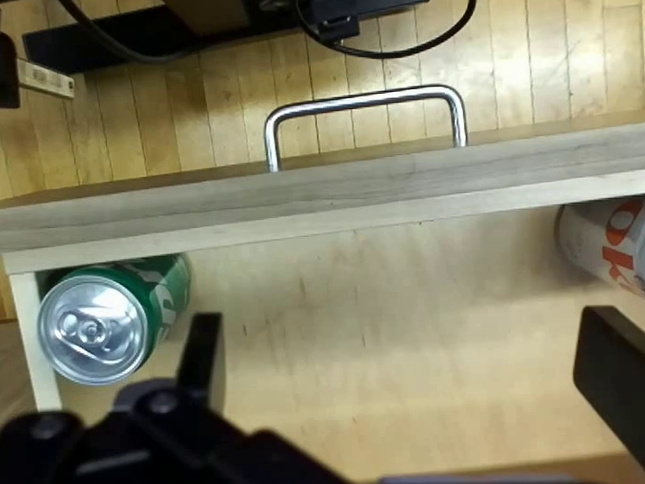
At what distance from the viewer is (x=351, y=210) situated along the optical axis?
0.306 m

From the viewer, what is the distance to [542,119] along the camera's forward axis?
43.06 inches

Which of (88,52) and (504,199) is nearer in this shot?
(504,199)

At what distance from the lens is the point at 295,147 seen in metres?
1.086

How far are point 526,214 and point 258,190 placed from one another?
0.624ft

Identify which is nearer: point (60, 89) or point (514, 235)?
point (514, 235)

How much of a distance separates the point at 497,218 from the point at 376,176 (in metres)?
0.142

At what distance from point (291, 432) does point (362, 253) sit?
0.125m

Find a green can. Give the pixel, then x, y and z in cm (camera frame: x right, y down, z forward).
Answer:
[108,322], at (-10.0, 3.7, 30.0)

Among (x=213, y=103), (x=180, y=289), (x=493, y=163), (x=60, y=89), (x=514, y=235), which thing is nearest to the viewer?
(x=493, y=163)

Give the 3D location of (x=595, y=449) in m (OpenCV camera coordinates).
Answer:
(0.174, 0.134, 0.433)

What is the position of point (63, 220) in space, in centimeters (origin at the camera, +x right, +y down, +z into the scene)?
(-11.6, -1.0, 28.8)

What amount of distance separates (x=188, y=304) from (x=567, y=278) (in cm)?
23.4

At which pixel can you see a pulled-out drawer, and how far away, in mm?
(416, 182), 292 mm

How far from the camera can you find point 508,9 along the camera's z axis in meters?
1.065

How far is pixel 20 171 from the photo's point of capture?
3.523 ft

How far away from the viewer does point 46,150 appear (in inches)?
42.14

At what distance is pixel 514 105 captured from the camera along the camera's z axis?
1089mm

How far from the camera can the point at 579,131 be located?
0.293 meters
